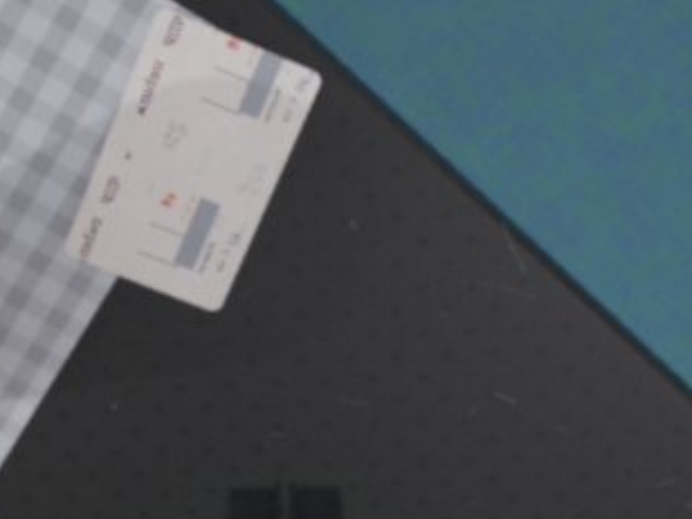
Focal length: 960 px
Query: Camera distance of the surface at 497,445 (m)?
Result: About 0.343 meters.
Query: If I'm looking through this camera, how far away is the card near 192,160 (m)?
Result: Around 0.297 meters.
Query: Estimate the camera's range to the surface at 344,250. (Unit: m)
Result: I'd say 0.313 meters.
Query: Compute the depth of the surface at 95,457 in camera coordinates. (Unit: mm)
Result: It's about 335 millimeters away.
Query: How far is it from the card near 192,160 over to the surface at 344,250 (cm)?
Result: About 5.8 centimeters.
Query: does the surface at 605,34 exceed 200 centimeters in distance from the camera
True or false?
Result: false
